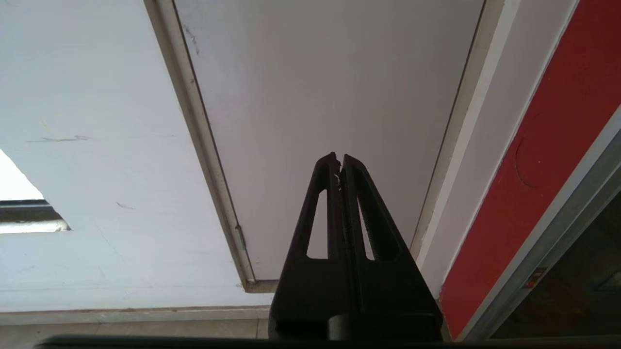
Please determine how far apart the spot at pixel x=47, y=213 and the spot at pixel x=594, y=249 are. In inches, please. No need to be exact. Number only.
Answer:
51
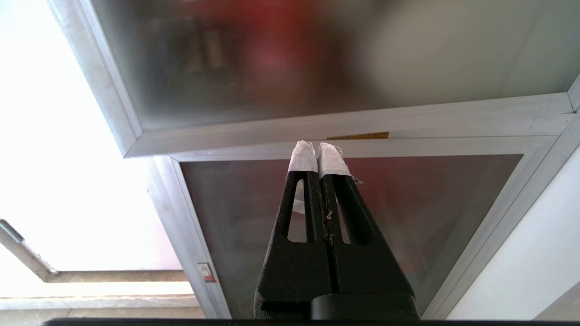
Please determine how far apart the spot at pixel x=176, y=71 and the spot at pixel x=249, y=158 are. In inches, please. No need to be exact. Number only.
Answer:
6
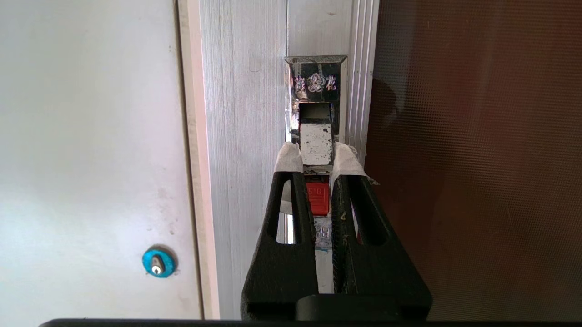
Please determine how far apart the spot at pixel x=46, y=175 and the spot at pixel x=115, y=130 are. In inches, please. No need to be exact. Number only.
Answer:
5
